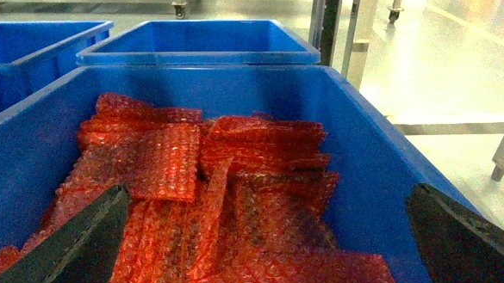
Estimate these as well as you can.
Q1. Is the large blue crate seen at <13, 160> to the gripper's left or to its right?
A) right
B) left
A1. B)

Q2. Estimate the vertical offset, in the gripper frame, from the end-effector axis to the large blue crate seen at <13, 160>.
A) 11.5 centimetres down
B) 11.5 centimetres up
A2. A)

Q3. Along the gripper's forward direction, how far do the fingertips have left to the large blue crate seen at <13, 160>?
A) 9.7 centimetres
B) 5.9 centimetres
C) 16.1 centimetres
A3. C)

